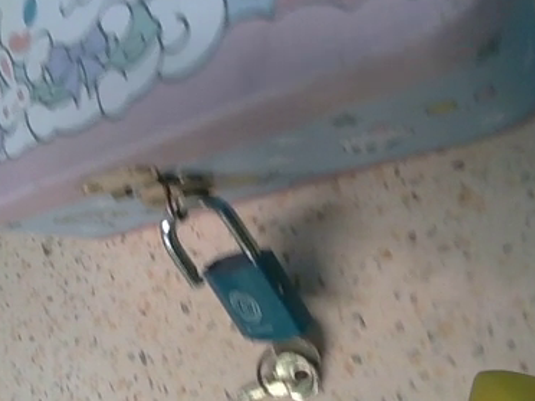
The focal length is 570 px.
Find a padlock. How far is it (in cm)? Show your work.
Position in the image: (250, 282)
Edge pixels: (214, 292), (262, 248)
Apparent size = √((262 - 214)² + (292 - 248)²) = 65 px
Actual size ≈ 1.8 cm
Depth = focal length · actual size / apparent size = 570 · 1.8 / 65 = 15.8 cm
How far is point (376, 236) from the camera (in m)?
0.156
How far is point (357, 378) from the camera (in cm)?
15.4
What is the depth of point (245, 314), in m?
0.154
